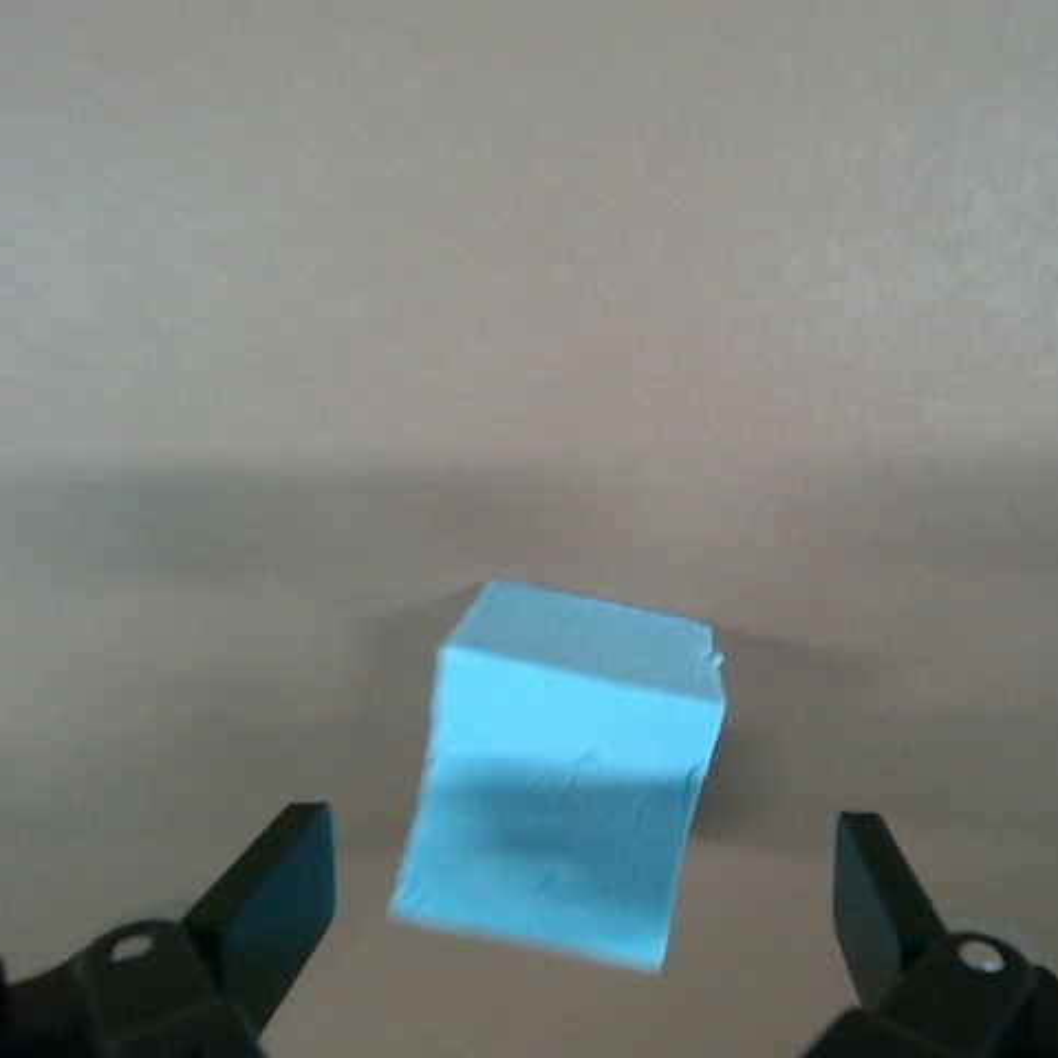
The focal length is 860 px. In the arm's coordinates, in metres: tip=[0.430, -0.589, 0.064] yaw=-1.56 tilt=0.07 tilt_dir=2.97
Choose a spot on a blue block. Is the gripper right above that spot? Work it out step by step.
Blue block: pixel (569, 805)
Going straight down, the gripper lands at: (589, 837)
Gap right in the picture ~ -0.004 m
Gap up in the picture ~ 0.007 m
Picture right, in the arm's axes = (cos(yaw), sin(yaw)) = (cos(-1.56), sin(-1.56)) = (0.011, -1.000)
Picture up, in the arm's axes = (-sin(yaw), cos(yaw)) = (1.000, 0.011)
Move = gap right * picture right + gap up * picture up = -0.004 * (0.011, -1.000) + 0.007 * (1.000, 0.011) = (0.007, 0.004) m
Goal = tip + move = (0.430, -0.589) + (0.007, 0.004) = (0.437, -0.585) m
Distance to move = sqrt(0.007**2 + 0.004**2) = 0.008 m
Lined up (within 0.02 m)? 0.008 < 0.02, so yes
